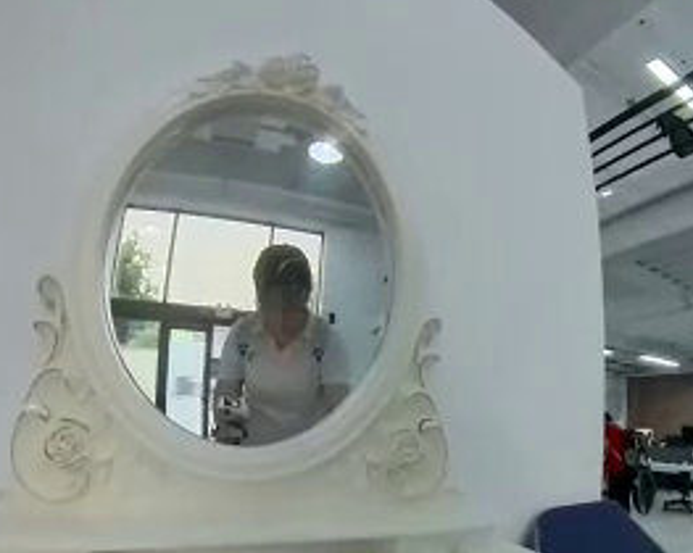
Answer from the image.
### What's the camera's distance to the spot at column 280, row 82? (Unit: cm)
71.8

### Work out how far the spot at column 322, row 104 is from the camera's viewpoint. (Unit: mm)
731

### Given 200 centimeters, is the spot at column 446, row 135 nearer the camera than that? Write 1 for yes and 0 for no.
1

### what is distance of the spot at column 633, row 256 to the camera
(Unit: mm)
2829

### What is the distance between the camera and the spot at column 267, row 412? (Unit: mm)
578

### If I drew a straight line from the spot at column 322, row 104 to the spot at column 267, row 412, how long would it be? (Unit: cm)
53.4

